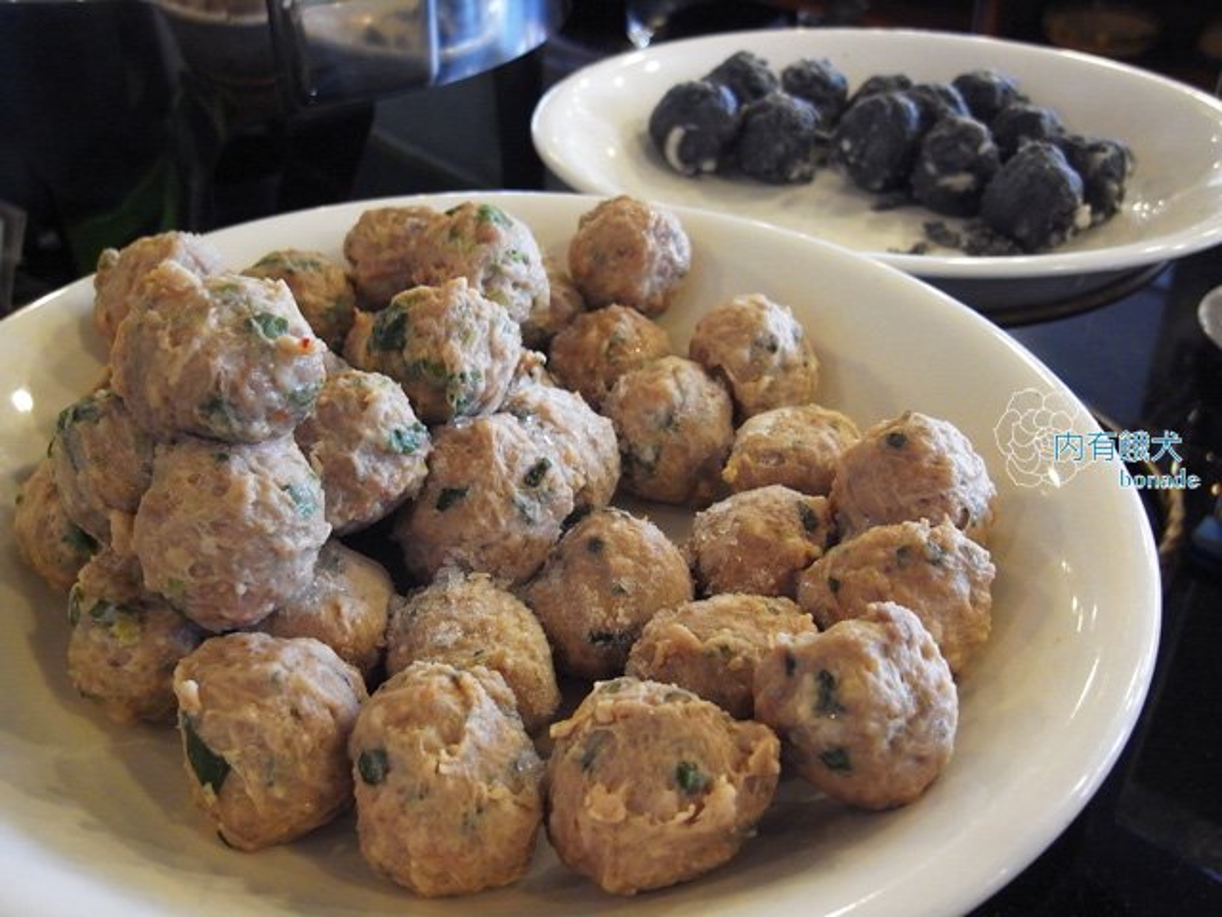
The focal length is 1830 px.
Quick check: width of the raw meatball seen at (445,782)?
32 millimeters

How wide should I open the fingers to get around the pile of meatballs seen at (505,549)?
181 millimeters

What gripper opening do I need for the dark charcoal-colored ball seen at (1035,199)?
34 millimeters

